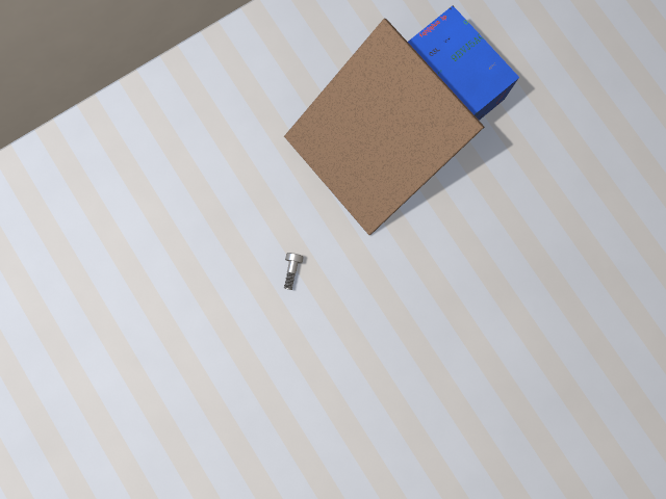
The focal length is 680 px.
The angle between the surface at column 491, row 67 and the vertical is 90 degrees.
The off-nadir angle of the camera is 8 degrees.
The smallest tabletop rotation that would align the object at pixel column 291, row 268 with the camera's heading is 11 degrees.
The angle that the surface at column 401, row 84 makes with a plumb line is 54 degrees.
